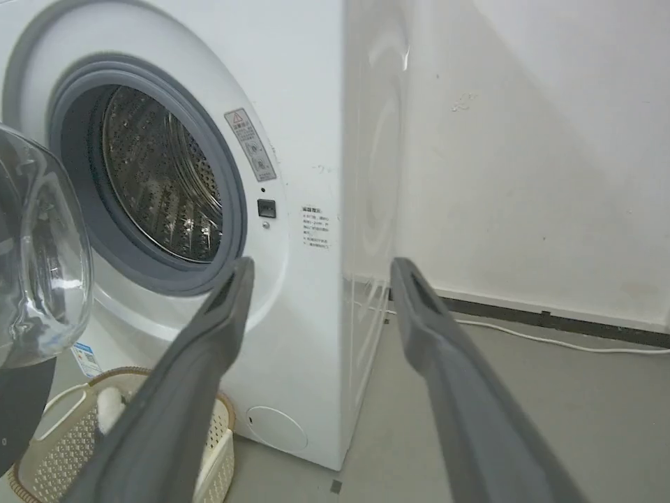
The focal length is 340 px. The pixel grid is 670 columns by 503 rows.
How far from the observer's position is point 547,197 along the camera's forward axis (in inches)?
30.70

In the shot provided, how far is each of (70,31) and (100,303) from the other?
0.41m

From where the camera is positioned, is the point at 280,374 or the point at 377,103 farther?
the point at 280,374

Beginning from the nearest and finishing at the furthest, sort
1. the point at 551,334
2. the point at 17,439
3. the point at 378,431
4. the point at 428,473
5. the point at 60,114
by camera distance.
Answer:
the point at 17,439 → the point at 60,114 → the point at 428,473 → the point at 378,431 → the point at 551,334

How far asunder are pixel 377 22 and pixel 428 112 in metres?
0.42

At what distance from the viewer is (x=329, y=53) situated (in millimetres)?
286

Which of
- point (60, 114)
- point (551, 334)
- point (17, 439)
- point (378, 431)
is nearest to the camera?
point (17, 439)

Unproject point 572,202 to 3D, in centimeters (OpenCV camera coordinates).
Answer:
(51.5, -10.8, 76.9)

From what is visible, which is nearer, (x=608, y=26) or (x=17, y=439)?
(x=17, y=439)

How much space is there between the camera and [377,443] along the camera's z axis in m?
0.65

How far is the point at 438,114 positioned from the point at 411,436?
0.67 m

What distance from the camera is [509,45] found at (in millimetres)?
672

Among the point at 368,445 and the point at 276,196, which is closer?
the point at 276,196

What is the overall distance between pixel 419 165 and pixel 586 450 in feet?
2.14

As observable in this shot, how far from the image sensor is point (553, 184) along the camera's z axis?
763mm

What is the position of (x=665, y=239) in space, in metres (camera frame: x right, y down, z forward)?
(0.701, -0.024, 0.747)

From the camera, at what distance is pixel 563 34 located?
25.23 inches

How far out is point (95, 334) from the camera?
619mm

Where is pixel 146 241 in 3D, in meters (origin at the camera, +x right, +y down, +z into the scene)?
(-0.335, -0.018, 0.588)

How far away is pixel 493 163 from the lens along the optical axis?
0.78 meters

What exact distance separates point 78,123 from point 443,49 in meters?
0.68

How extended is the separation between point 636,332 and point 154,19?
44.46 inches

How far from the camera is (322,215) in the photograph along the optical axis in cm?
35.6
